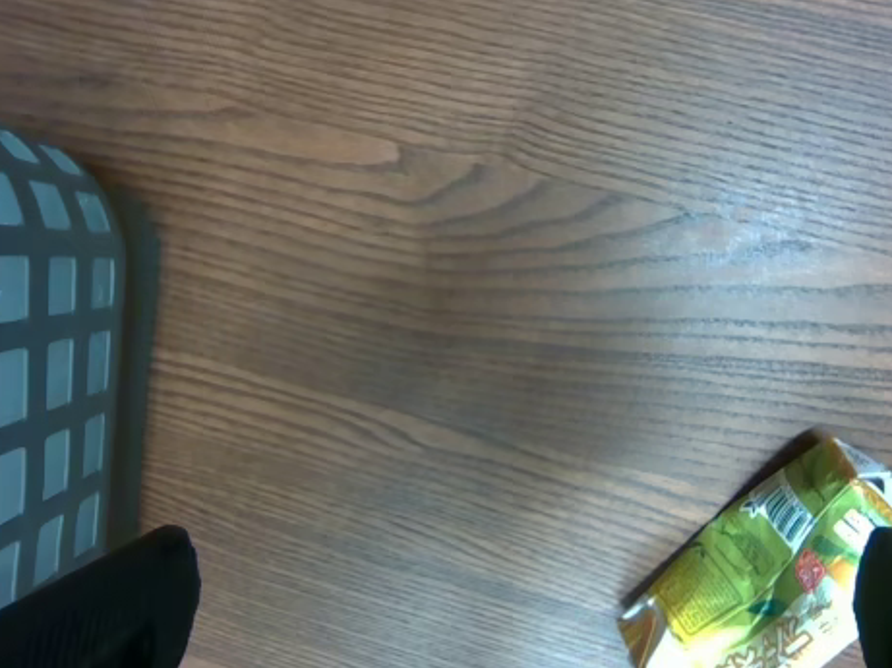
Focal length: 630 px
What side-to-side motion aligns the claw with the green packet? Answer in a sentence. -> The lateral offset of the green packet from the gripper fingertips is 92 mm to the right.
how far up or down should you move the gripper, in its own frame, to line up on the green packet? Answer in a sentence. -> The up/down move of the end effector in its own frame that lines it up with the green packet is 144 mm down.
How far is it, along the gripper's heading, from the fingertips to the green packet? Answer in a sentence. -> The remaining forward travel before the fingers are even with the green packet is 109 mm.
